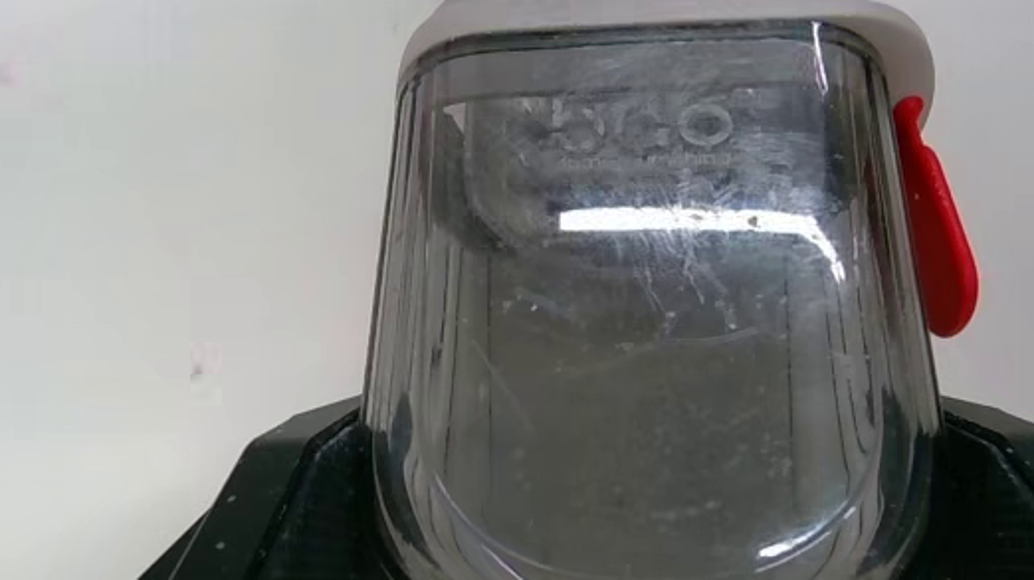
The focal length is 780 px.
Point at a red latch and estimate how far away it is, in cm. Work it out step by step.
Position in the image: (941, 250)
Edge pixels: (917, 98), (958, 334)
Apparent span = sqrt((958 - 917)^2 + (334 - 98)^2) = 240 px
Real span ≈ 3.1 cm
Distance = focal length * real span / apparent span = 780 * 3.1 / 240 = 10.1 cm
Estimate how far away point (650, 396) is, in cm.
8.1
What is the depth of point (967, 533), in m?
0.078
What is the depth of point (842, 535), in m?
0.076
